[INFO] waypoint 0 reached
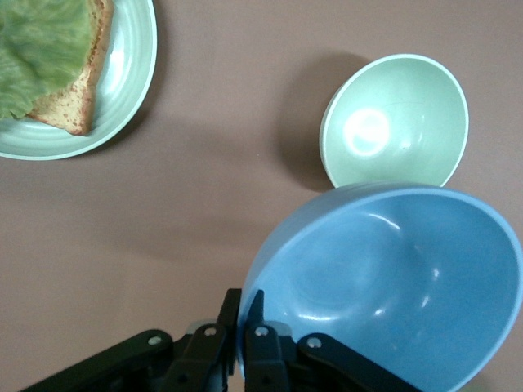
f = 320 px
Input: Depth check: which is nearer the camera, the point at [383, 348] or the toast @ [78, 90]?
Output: The point at [383, 348]
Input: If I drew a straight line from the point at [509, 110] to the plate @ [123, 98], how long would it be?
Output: About 39.4 centimetres
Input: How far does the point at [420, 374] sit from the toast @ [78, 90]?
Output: About 30.0 centimetres
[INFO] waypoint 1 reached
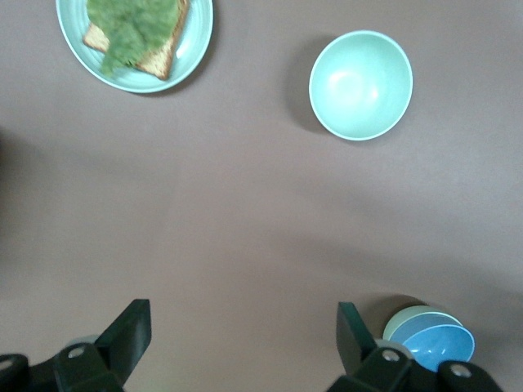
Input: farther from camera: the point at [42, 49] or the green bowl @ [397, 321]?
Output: The green bowl @ [397, 321]
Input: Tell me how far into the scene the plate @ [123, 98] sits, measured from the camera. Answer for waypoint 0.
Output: About 26.4 centimetres
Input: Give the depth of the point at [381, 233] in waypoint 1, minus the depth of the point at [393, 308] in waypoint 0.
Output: 32.8 centimetres
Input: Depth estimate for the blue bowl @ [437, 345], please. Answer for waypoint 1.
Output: About 52.6 centimetres
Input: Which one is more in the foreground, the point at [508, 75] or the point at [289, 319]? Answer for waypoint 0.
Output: The point at [289, 319]
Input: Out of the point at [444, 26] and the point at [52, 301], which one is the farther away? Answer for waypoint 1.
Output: The point at [52, 301]
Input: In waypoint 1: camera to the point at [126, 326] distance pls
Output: About 12.4 centimetres
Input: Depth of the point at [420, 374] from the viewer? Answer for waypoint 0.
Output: About 16.7 centimetres
